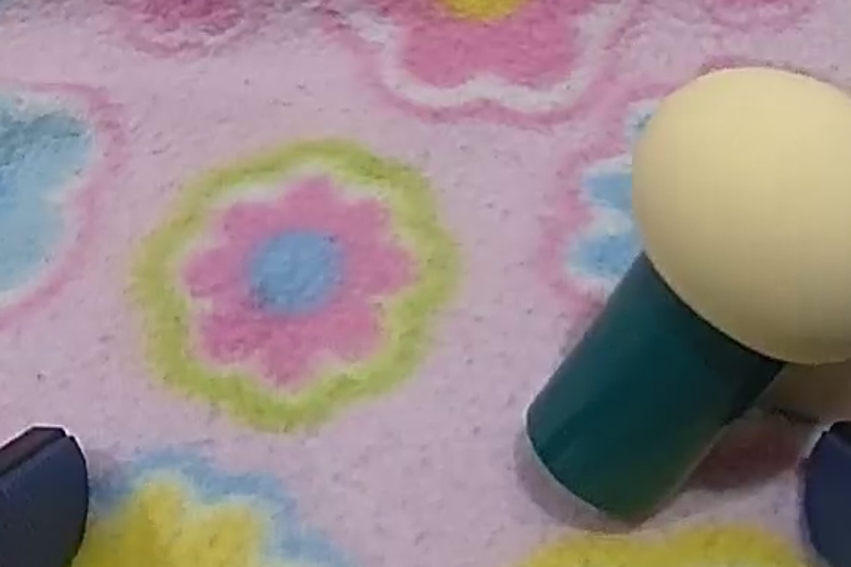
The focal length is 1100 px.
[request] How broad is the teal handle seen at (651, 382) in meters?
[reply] Approx. 0.022 meters
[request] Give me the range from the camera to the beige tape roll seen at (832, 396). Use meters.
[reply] Approx. 0.148 meters
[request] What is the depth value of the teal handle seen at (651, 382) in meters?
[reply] Approx. 0.129 meters
